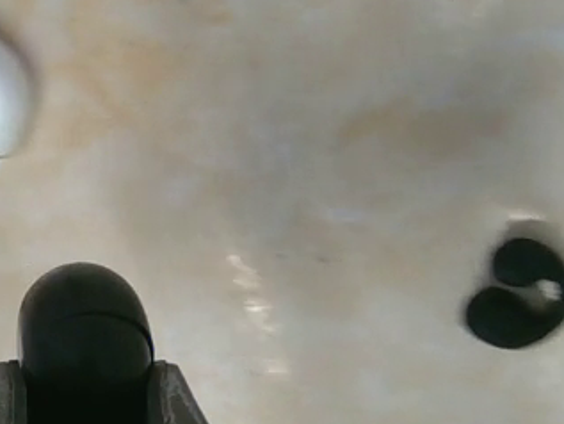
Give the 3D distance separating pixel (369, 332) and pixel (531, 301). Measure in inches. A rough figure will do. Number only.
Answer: 2
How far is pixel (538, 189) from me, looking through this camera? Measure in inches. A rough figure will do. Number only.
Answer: 8
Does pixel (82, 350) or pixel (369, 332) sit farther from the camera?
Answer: pixel (369, 332)
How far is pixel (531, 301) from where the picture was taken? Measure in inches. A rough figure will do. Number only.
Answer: 8
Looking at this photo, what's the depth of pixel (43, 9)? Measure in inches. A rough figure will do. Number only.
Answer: 9
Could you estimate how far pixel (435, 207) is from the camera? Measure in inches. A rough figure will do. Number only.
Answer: 8
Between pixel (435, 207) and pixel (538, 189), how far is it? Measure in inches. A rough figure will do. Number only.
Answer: 1
